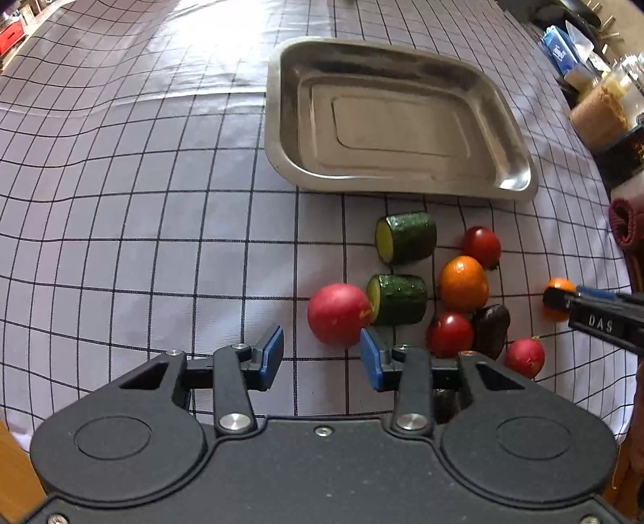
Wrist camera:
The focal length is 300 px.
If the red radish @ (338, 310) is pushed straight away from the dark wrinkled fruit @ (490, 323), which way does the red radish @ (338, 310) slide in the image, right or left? left
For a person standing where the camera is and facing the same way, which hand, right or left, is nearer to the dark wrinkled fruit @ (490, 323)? right
